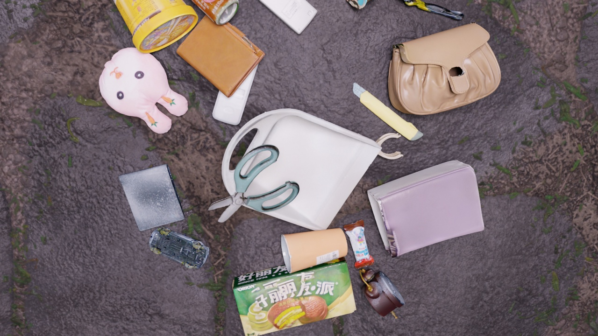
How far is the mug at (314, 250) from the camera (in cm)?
86.6
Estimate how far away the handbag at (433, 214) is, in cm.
85.9
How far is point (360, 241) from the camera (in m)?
0.89
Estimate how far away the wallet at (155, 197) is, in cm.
84.7
